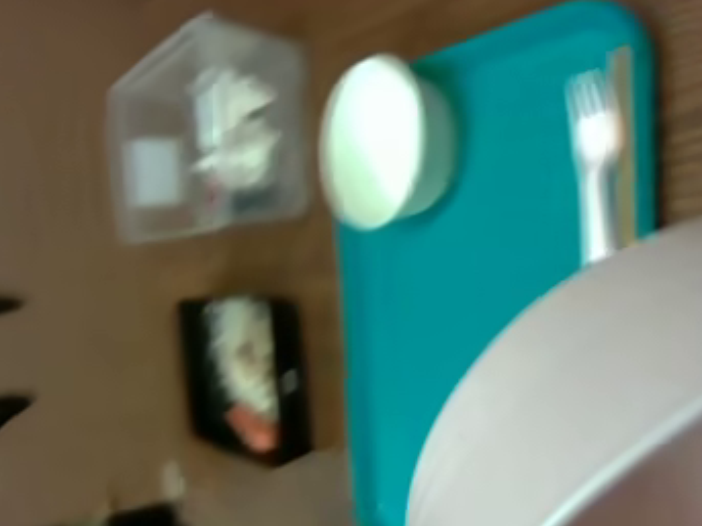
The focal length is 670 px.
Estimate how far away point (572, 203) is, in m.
0.406
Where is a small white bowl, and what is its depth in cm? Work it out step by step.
Location: (389, 125)
Edges: (387, 56), (387, 222)
Size in pixels = 222 - 56 = 166 px
True size ≈ 11.2 cm
Distance = focal length × true size / size in pixels = 670 × 11.2 / 166 = 45.2 cm
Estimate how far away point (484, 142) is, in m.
0.457
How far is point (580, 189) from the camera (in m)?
0.400
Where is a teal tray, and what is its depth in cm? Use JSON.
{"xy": [447, 271], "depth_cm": 50.5}
